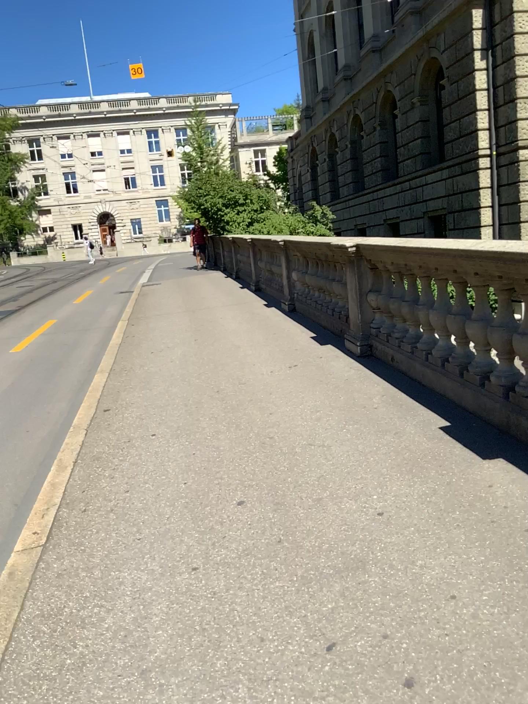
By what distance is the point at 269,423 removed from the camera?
4078mm

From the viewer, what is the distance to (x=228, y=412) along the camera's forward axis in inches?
173

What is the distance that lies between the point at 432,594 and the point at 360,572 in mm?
296

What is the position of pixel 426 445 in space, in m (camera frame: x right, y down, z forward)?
(0.92, 0.54, 3.34)

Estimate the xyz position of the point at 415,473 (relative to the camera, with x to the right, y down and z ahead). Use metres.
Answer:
(0.78, 0.64, 3.02)

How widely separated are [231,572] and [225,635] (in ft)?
1.25

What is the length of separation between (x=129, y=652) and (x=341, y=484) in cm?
138

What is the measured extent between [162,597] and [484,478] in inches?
63.0

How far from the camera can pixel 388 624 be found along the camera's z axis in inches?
78.5

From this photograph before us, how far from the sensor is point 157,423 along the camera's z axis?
435 cm

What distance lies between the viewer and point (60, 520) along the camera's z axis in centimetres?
303

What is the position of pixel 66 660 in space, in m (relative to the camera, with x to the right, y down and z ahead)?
(-0.69, 1.07, 2.02)

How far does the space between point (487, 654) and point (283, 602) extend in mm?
724

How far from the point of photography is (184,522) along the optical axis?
2863mm

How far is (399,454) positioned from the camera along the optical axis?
10.8 feet

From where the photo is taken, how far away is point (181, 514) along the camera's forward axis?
2.95m

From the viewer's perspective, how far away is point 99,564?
8.49 ft
